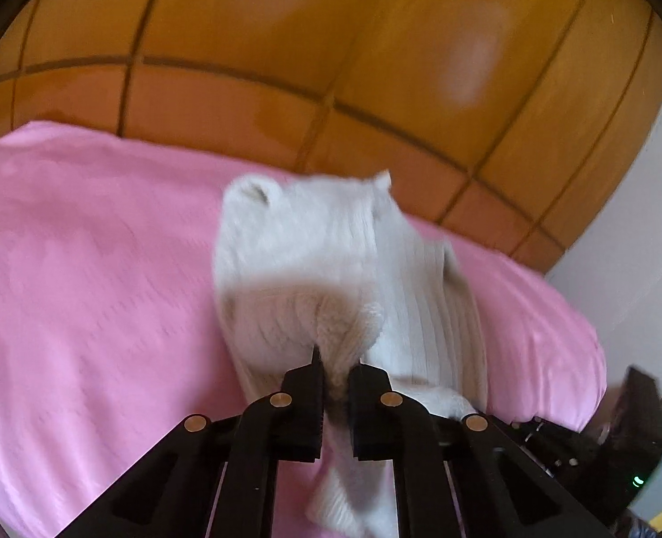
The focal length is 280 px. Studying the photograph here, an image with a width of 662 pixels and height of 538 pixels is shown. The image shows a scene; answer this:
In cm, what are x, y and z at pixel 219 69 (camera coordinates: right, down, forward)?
(-19.4, -35.1, 36.0)

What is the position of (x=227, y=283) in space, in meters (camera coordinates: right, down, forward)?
(-0.087, 0.012, 0.221)

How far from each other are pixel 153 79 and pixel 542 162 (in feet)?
3.15

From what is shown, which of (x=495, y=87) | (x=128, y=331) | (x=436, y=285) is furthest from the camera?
(x=495, y=87)

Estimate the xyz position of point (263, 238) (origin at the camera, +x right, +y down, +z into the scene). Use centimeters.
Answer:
(-6.8, -3.1, 27.0)

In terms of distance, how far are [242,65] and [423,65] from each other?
13.41 inches

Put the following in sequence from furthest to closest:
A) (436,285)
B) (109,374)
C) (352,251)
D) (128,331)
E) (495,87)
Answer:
(495,87) → (436,285) → (352,251) → (128,331) → (109,374)

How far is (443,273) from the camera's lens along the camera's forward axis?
373 millimetres

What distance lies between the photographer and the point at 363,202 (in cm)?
28.7

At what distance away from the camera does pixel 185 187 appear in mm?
307

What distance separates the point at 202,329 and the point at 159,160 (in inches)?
11.78

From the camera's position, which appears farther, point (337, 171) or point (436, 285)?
point (337, 171)

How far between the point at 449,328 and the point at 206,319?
24.9cm

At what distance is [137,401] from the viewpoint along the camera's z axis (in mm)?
129

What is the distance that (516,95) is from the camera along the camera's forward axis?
0.45m

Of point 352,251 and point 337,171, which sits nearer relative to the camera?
point 352,251

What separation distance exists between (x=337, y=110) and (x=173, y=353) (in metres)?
0.49

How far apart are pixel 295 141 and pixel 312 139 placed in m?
0.03

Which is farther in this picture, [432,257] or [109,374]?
[432,257]

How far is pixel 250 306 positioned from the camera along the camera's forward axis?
0.634ft

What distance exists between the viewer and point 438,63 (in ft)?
1.34

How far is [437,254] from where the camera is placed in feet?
1.21

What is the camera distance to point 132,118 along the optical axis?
0.36 metres
